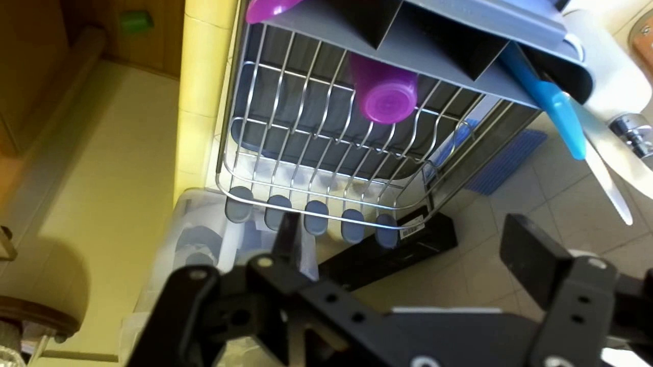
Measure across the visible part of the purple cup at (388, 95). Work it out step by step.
True span ≈ 6.6 cm
Opposite edges: (354, 84), (416, 104)
Apparent span = sqrt((416 - 354)^2 + (104 - 84)^2) = 65 px
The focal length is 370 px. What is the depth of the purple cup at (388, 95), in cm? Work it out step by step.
Distance = focal length * true span / apparent span = 370 * 6.6 / 65 = 37.6 cm
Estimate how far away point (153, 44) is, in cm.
140.7
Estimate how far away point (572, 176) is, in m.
0.556
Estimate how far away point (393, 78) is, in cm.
35.2
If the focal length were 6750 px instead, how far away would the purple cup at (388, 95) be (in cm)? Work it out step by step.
Distance = focal length * true span / apparent span = 6750 * 6.6 / 65 = 685.4 cm
